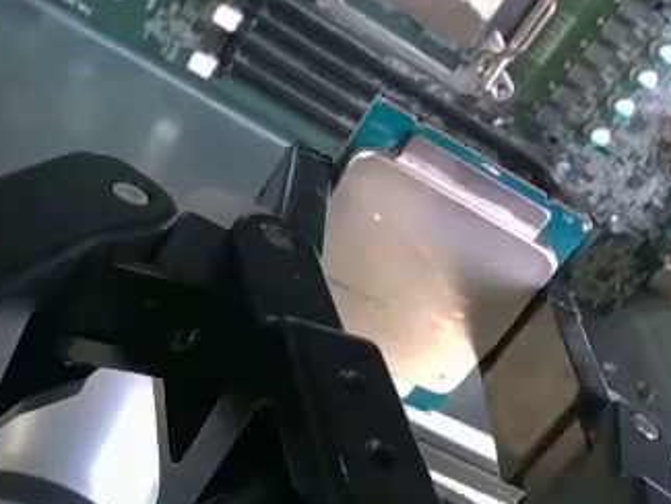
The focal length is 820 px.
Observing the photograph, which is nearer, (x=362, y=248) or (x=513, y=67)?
(x=362, y=248)

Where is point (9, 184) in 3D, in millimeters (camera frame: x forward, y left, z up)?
(98, 38, 8)

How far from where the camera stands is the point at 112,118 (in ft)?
1.062

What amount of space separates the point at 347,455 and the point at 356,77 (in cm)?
27.0

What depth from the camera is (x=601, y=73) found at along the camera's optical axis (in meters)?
0.323

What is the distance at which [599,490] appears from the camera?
0.101 m

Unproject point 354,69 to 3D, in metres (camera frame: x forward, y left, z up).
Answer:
(0.328, -0.008, 0.073)

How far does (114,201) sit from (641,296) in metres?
0.306

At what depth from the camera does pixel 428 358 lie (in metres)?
0.154

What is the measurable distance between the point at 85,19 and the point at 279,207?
230 mm

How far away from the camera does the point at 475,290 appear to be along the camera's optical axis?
0.145 m

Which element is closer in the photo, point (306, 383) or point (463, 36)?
point (306, 383)

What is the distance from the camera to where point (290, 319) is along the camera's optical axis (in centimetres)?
9.2

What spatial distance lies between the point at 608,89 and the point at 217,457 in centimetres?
28.2

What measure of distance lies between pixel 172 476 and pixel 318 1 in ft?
0.811

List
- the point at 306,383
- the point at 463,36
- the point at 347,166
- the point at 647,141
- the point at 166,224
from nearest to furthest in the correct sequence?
1. the point at 306,383
2. the point at 166,224
3. the point at 347,166
4. the point at 463,36
5. the point at 647,141

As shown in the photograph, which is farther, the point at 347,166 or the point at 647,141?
the point at 647,141

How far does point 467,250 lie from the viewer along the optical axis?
0.140 meters

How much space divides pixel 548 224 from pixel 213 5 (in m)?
0.214

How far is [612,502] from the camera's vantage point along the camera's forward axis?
96 mm

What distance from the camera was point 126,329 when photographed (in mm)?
104

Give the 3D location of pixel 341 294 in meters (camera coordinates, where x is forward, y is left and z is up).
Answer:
(0.147, -0.001, -0.008)

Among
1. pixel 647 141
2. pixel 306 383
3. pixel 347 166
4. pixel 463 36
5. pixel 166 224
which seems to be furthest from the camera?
pixel 647 141
